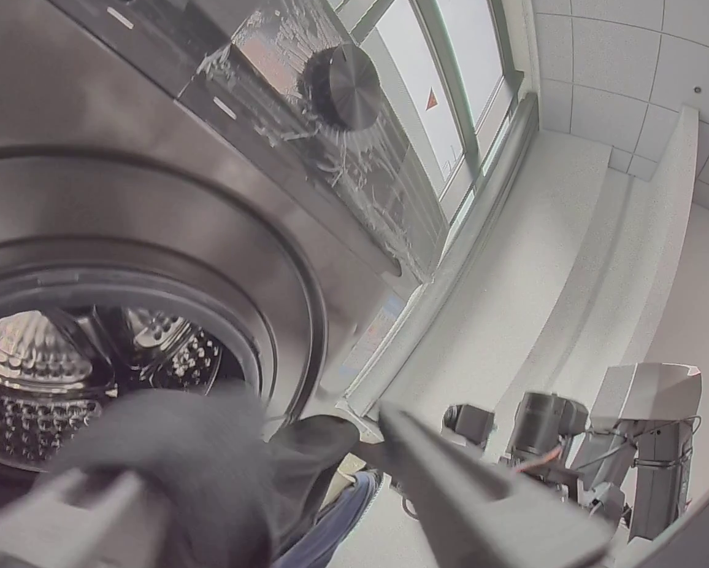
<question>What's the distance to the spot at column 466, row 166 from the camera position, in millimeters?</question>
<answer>2145 millimeters</answer>
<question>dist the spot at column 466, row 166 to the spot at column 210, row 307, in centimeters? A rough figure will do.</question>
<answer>229 centimeters</answer>
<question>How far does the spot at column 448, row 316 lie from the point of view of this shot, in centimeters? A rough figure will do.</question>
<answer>239 centimeters</answer>
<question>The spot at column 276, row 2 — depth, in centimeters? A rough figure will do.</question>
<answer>13 centimeters</answer>
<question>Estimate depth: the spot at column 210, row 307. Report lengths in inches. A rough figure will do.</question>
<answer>8 inches</answer>
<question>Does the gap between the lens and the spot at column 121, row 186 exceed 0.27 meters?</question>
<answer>No</answer>
